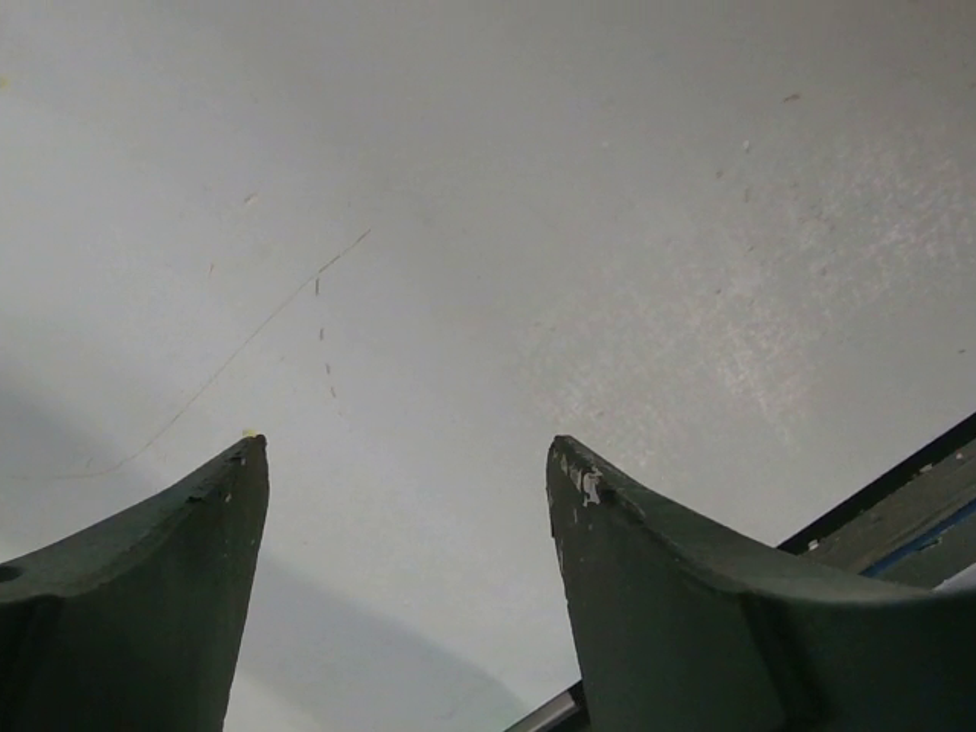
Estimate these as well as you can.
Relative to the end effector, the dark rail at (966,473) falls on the right.
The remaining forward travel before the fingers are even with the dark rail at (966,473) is 4.7 inches.
